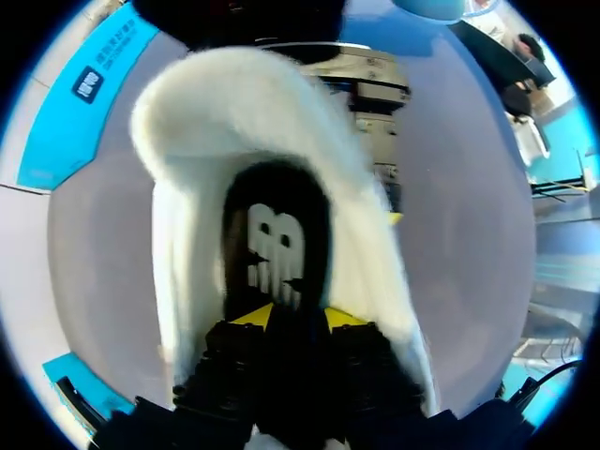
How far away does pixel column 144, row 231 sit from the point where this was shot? It's about 15cm away.
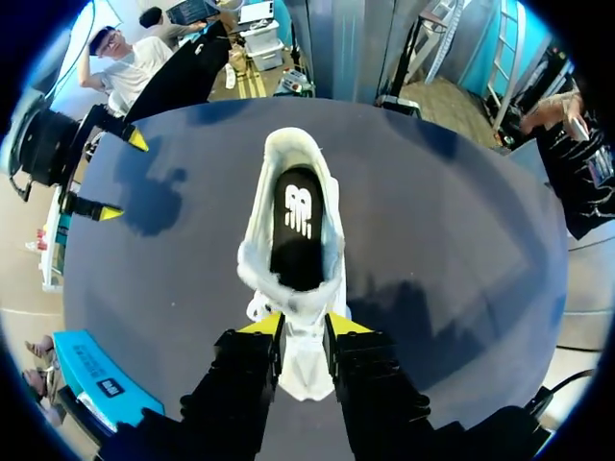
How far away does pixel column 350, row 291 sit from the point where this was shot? It's about 24cm away.
